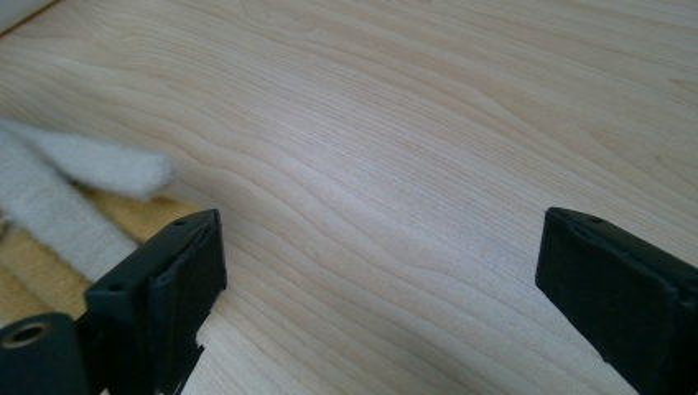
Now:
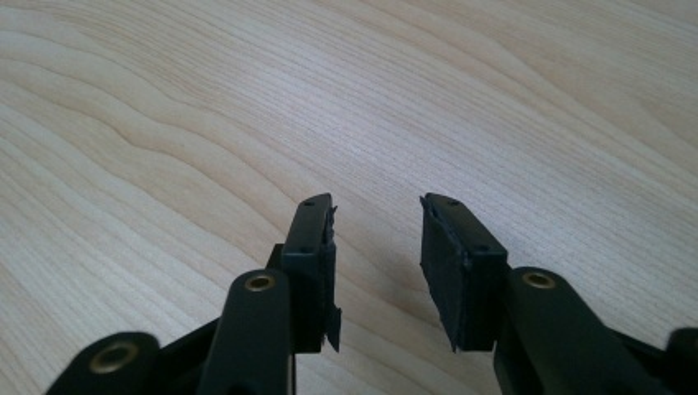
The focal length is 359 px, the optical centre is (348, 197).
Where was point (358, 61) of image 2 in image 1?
[373, 104]
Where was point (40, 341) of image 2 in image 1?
hidden
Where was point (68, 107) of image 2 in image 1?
[153, 137]
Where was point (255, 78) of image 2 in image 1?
[296, 116]
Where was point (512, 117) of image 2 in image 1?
[491, 143]
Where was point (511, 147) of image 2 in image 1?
[489, 164]
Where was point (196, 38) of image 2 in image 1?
[251, 88]
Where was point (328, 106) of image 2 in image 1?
[350, 135]
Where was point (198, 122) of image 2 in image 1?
[251, 147]
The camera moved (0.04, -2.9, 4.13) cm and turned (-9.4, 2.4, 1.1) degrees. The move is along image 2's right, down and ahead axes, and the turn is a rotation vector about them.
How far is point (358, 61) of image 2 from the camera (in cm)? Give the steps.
Match in image 1: (373, 104)
Lens distortion: small
Without the rotation = (373, 104) rotated by (9.4, -2.4, -1.1) degrees = (356, 38)
Shift in y = 38 − 61 = -23 px
Pixels from centre = 38 − 197 = -159 px
Depth = (focal length × move down − pixels from centre × move ahead) ÷ shift = (359 × (-2.9) − (-159) × 4.13) ÷ (-23) = (-1041.1 − (-656.67)) ÷ (-23) = -384.43 ÷ (-23) = 16.7 cm
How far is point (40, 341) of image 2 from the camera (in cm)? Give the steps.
Match in image 1: hidden, so can't triangulate
Depth ≈ 13.3 cm
